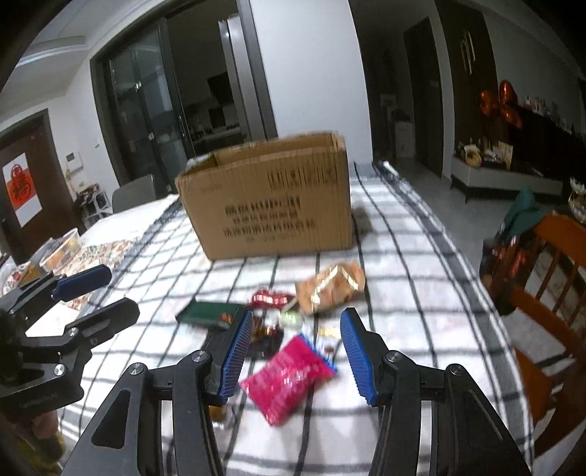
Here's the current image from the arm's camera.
- Kindly provide the distance between the surface at (349, 249) and the surface at (232, 156).
a: 21.2 inches
b: 10.6 inches
- b: 10.6 inches
- Find the real distance, not the image one, between the surface at (244, 399) and the surface at (447, 131).
a: 171.5 inches
b: 109.1 inches
- b: 109.1 inches
- Let me know the depth of the surface at (232, 156).
a: 25.6 inches
b: 15.0 inches
- b: 15.0 inches
